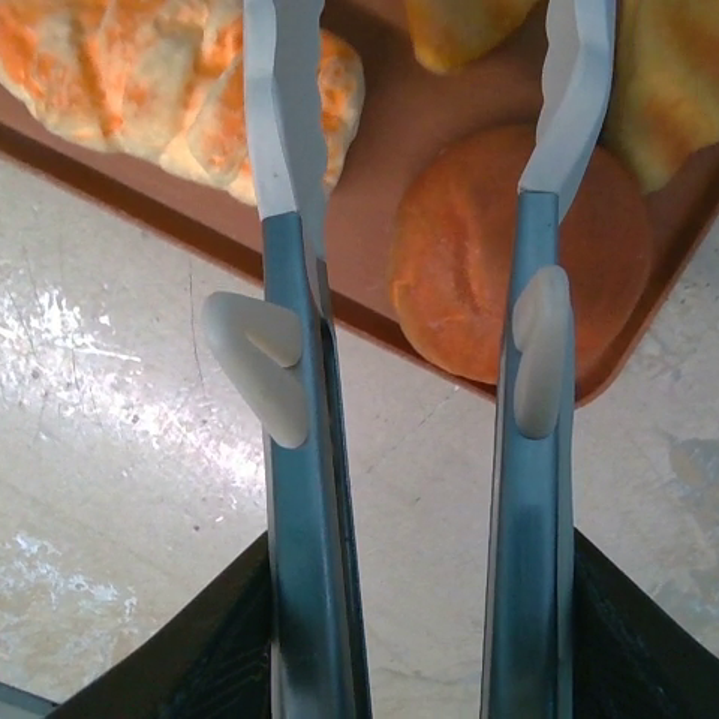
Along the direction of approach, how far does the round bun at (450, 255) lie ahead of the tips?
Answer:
That'd be 112 mm.
